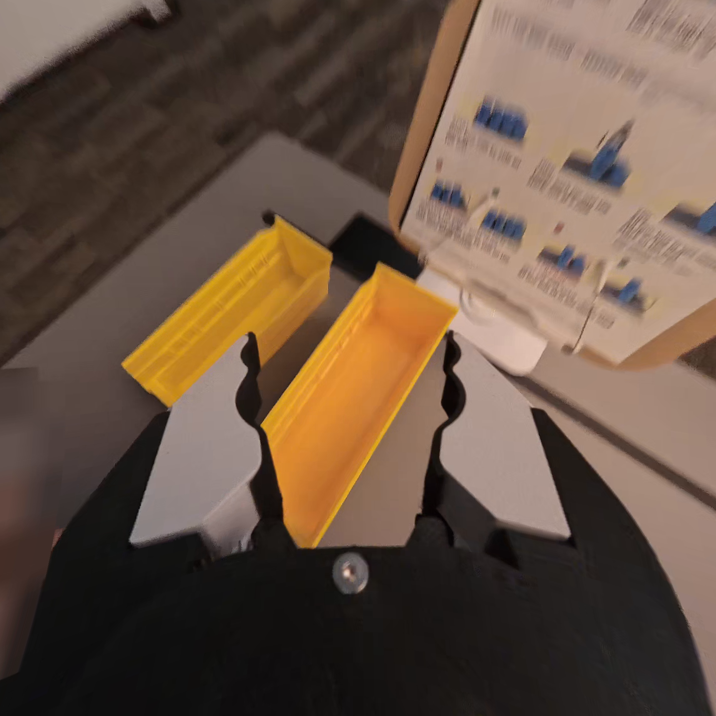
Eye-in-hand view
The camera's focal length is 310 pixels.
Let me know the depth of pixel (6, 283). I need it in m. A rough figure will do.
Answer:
1.36 m.
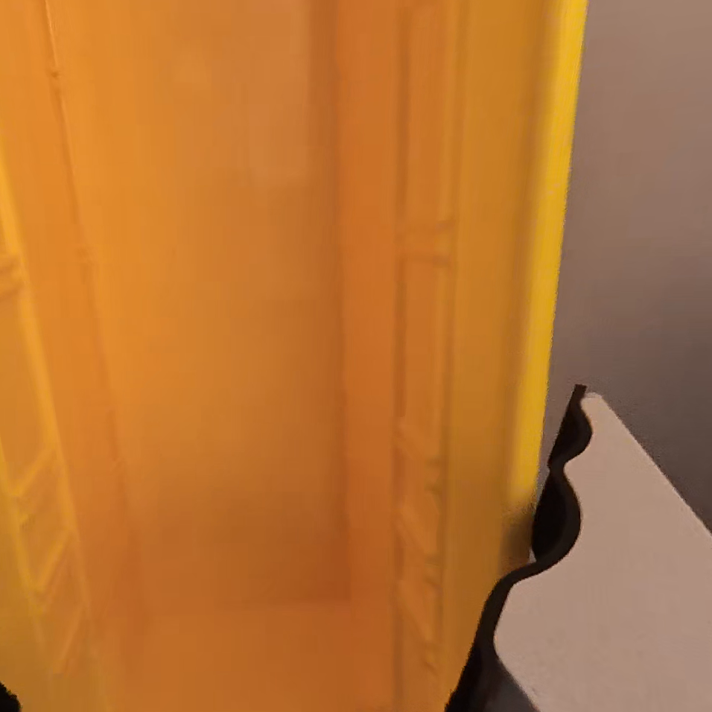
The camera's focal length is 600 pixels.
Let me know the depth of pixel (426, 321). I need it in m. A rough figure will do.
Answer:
0.13 m.
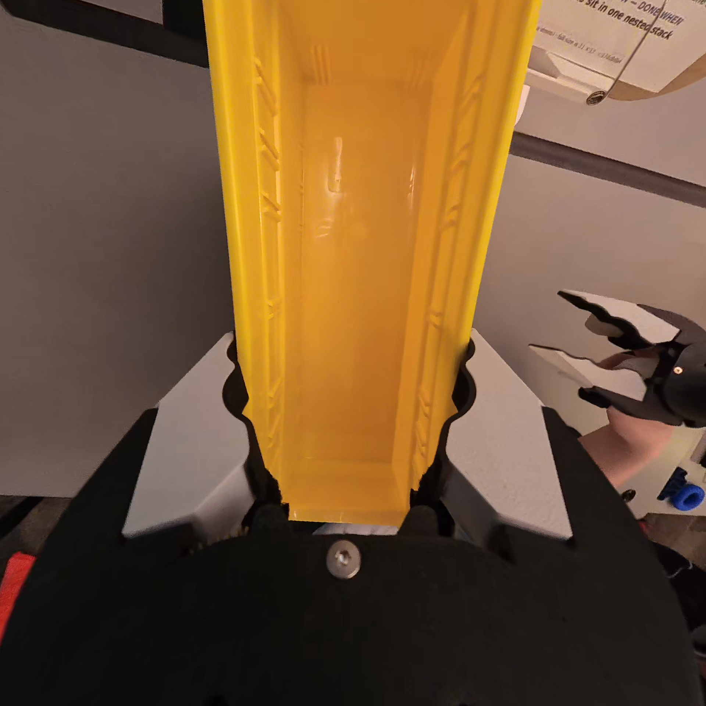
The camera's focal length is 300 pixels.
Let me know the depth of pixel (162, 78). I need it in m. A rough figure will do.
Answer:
0.30 m.
